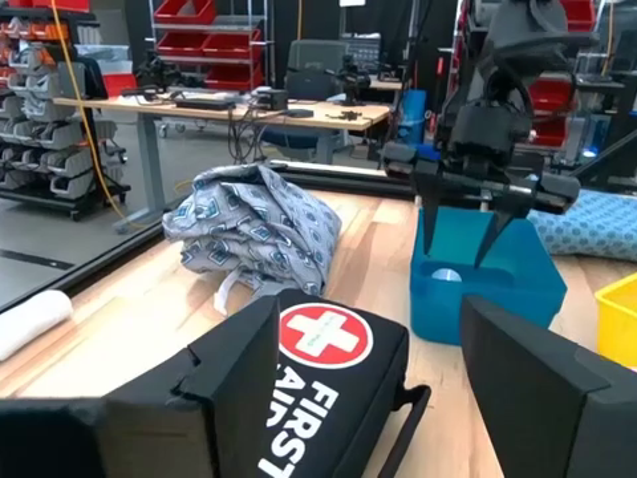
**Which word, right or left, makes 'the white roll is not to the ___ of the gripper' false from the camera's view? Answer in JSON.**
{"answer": "left"}

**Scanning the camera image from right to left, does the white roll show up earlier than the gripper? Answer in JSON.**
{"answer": "no"}

